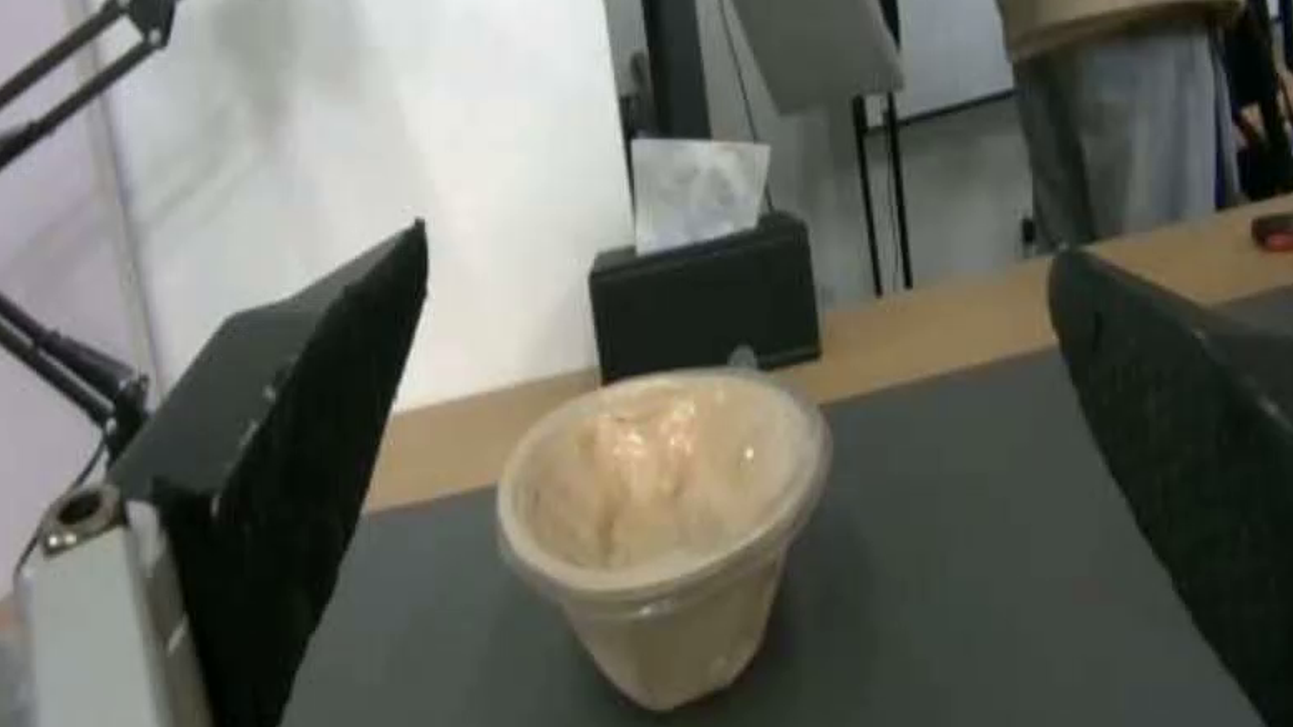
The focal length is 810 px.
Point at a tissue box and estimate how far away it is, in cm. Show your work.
Position in the image: (683, 307)
Edge pixels: (592, 314), (814, 284)
Size in the image = sqrt((814 - 592)^2 + (314 - 284)^2) = 224 px
Real size: about 19.7 cm
Depth = focal length * real size / size in the image = 810 * 19.7 / 224 = 71.2 cm
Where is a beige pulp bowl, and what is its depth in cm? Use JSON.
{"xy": [654, 502], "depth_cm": 43.5}
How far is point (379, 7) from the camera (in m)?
0.846
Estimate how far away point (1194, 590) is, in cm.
9.7
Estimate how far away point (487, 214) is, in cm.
86.6
